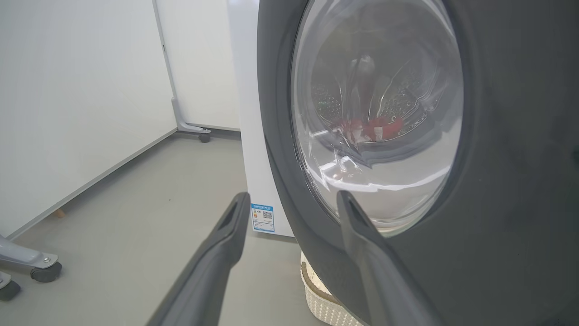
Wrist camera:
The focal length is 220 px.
- The point at (219, 93) — depth?
(a) 59 inches
(b) 42 inches
(c) 29 inches
(d) 84 inches
- b
- Which of the point at (155, 74) and the point at (151, 247) is at the front, depth-wise?
(a) the point at (155, 74)
(b) the point at (151, 247)
- b
- Estimate the camera's range to the point at (224, 46).
(a) 78 inches
(b) 37 inches
(c) 17 inches
- b
- The point at (147, 293) to the point at (219, 93), how far?
(a) 21 inches
(b) 13 inches
(c) 33 inches
- c
- In this image, is the point at (45, 53) over 40 inches away from the camera?
(a) Yes
(b) No
- b
- The point at (139, 170) — depth?
(a) 19 inches
(b) 5 inches
(c) 38 inches
(d) 10 inches
- c
- Is distance camera to the point at (147, 293) smaller than 30 inches?
(a) Yes
(b) No
- a
- how far the point at (224, 46) from the point at (155, 74)
(a) 25 inches
(b) 8 inches
(c) 14 inches
- c
